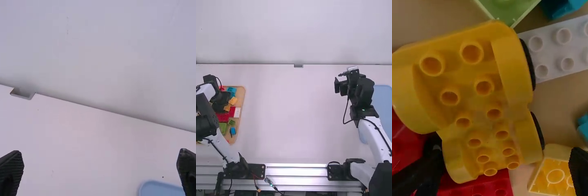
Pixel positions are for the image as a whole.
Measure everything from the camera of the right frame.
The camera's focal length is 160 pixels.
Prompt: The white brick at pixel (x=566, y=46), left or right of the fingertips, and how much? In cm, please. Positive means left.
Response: -3.6

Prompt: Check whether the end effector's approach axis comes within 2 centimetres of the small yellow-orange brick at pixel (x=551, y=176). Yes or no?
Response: no

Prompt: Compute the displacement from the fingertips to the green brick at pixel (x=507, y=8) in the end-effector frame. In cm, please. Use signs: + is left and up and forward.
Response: (0.0, 7.9, 1.9)

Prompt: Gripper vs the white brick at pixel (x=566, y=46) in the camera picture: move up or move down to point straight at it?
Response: up

